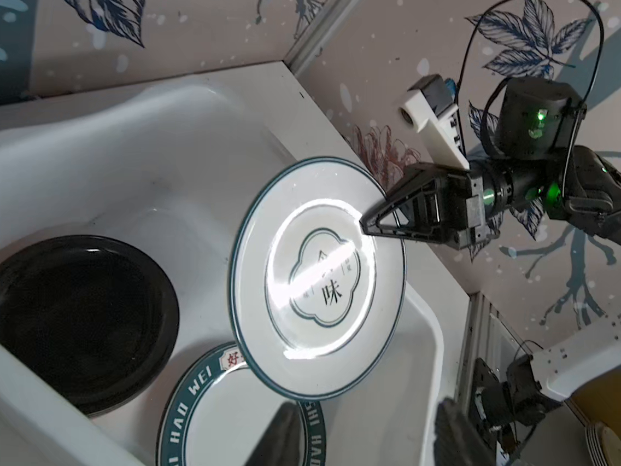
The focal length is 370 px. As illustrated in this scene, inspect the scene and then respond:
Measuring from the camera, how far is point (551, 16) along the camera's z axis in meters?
0.600

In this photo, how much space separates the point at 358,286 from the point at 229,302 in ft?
0.412

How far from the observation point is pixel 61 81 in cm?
48.8

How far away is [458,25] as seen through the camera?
0.690 metres

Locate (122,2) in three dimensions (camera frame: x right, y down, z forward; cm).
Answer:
(-21.7, -25.5, 45.6)

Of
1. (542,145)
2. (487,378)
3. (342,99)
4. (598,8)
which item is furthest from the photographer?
(342,99)

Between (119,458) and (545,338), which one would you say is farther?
(545,338)

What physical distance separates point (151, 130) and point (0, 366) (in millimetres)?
237

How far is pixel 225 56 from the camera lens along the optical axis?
700mm

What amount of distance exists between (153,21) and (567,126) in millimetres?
519

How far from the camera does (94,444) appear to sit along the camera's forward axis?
0.740ft

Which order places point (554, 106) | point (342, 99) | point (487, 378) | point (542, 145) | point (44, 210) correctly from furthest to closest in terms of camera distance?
point (342, 99)
point (487, 378)
point (44, 210)
point (542, 145)
point (554, 106)

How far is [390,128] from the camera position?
0.857m

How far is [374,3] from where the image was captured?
0.759 meters

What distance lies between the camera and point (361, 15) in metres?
0.784

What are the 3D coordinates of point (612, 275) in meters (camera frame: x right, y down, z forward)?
(0.680, 0.091, 0.746)

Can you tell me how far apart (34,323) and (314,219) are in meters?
0.239

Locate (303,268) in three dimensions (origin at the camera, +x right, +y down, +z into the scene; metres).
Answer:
(-0.004, 0.025, 0.303)

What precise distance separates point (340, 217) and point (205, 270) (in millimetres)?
228

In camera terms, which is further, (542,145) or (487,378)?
(487,378)

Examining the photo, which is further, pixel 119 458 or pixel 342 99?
pixel 342 99

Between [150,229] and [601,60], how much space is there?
2.571 feet

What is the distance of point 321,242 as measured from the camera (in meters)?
0.314
